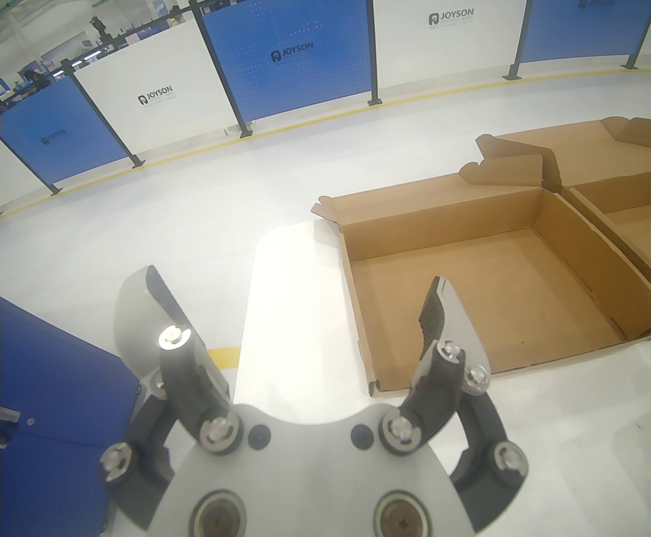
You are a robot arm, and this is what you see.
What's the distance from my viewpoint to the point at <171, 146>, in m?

2.932 m.

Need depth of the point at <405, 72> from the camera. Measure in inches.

93.5 in.

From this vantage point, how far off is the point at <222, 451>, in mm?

54 mm.

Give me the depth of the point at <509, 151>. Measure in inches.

16.8 in.

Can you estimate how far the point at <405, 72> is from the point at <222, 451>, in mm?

3220 mm.

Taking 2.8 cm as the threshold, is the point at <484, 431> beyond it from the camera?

Yes.

